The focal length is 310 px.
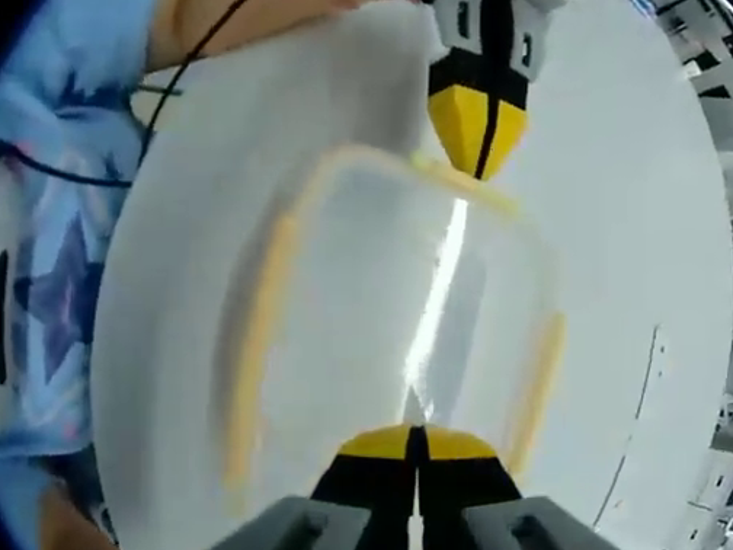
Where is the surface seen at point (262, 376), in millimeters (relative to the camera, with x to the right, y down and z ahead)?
(-67, 61, 177)

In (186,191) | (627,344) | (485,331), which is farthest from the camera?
(627,344)

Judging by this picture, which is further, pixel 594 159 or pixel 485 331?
pixel 594 159

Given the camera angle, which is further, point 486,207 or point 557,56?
point 557,56

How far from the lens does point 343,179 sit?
0.646ft

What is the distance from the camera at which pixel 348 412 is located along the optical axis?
183 mm

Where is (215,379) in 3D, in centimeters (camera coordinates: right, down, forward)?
(-9.8, 6.3, 17.1)

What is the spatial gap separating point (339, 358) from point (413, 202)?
0.373 ft

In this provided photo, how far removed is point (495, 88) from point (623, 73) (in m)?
0.487

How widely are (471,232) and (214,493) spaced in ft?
0.889

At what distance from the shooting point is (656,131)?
30.1cm

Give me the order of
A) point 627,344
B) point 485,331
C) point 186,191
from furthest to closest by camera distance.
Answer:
point 627,344
point 485,331
point 186,191

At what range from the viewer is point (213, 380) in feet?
0.559

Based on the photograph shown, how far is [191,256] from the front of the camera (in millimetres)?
176

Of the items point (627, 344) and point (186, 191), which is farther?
point (627, 344)

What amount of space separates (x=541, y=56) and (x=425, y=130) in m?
0.106

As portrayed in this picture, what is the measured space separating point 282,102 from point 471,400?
0.258m

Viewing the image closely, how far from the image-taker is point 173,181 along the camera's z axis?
17.7 cm

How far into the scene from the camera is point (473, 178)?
0.136 metres

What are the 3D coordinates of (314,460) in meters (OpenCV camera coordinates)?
(-0.039, 0.121, 0.175)

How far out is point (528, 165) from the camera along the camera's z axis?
0.742 ft

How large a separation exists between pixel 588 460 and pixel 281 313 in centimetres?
33.1

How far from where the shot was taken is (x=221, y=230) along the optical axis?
18.0cm
